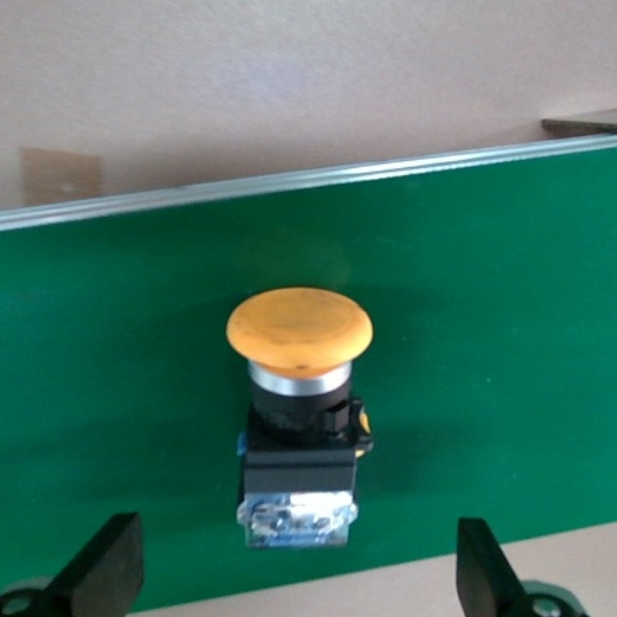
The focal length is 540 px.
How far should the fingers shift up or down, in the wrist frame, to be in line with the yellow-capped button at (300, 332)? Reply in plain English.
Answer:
Should be 63 mm up.
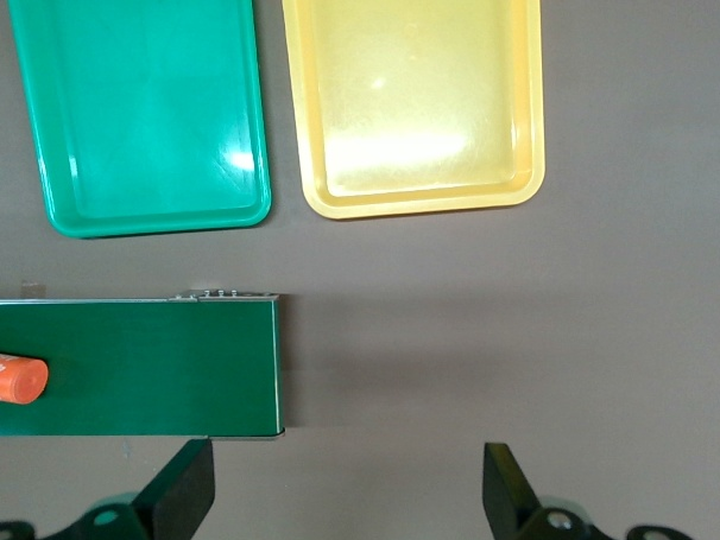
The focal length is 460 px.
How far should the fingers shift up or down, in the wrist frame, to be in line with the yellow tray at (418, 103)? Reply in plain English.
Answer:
Should be 223 mm up.
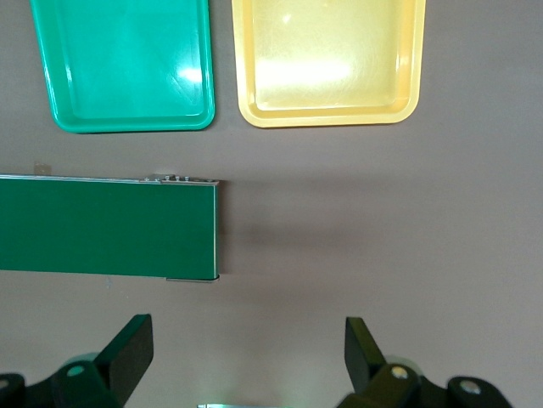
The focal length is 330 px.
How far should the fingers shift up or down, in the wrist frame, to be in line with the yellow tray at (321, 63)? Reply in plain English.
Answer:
Should be 234 mm up.
